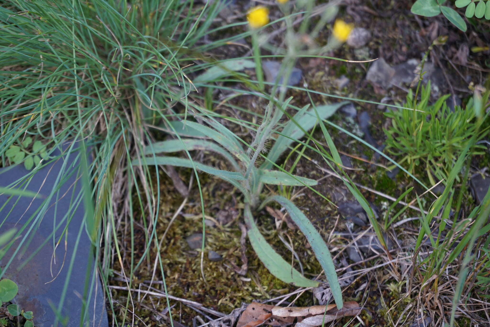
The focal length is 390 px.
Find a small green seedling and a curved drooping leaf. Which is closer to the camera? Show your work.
Small green seedling: pixel (27, 152), depth ≈ 26.9 cm
Curved drooping leaf: pixel (198, 166), depth ≈ 24.1 cm
Compare the depths: 24.1 < 26.9
Closer: curved drooping leaf
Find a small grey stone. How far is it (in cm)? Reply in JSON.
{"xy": [275, 70], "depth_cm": 32.7}
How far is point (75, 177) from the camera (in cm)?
27.3
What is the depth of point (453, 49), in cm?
32.3
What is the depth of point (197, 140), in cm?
27.7
